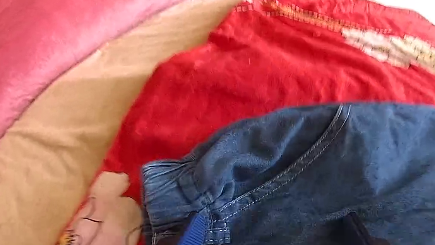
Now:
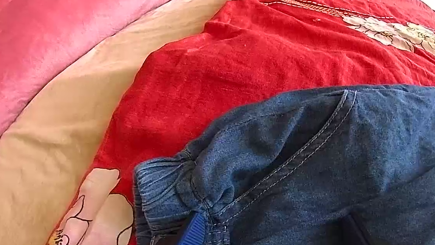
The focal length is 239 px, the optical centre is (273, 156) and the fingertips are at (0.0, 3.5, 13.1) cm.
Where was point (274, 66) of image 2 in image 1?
[276, 82]
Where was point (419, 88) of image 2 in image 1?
[408, 106]
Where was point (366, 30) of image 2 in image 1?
[364, 44]
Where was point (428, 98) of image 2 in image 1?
[415, 115]
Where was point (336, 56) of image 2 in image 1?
[333, 73]
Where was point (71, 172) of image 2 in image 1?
[79, 173]
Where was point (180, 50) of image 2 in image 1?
[188, 62]
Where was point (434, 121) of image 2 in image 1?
[422, 136]
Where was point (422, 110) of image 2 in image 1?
[409, 126]
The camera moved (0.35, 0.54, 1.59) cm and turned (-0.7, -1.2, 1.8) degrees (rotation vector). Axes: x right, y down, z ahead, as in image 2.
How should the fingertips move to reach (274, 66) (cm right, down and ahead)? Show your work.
In image 1: (276, 82)
Lens distortion: too large to triangulate
Depth ≈ 17.1 cm
Right of the camera ≈ 0.1 cm
Down from the camera ≈ -6.8 cm
From the fingertips = (right, down, depth) − fingertips = (0.1, -6.8, 17.1) − (0.0, 3.5, 13.1) = (0.1, -10.3, 4.0) cm
Between the fingers? no
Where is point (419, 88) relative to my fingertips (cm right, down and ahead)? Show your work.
In image 1: (408, 106)
Lens distortion: too large to triangulate
Depth ≈ 14.9 cm
Right of the camera ≈ 10.9 cm
Down from the camera ≈ -5.1 cm
From the fingertips = (right, down, depth) − fingertips = (10.9, -5.1, 14.9) − (0.0, 3.5, 13.1) = (10.9, -8.6, 1.8) cm
Between the fingers? no
